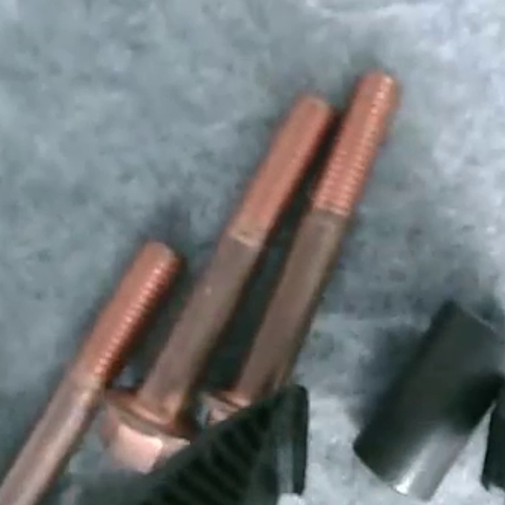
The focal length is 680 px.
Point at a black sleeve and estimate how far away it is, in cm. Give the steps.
Pixel: (439, 386)
Edge pixels: (382, 480), (487, 321)
Size in the image = sqrt((487 - 382)^2 + (480 - 321)^2) = 191 px
Real size ≈ 3.5 cm
Distance = focal length * real size / size in the image = 680 * 3.5 / 191 = 12.5 cm
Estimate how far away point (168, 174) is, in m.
0.14
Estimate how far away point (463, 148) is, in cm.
13.4
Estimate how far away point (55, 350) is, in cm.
13.7
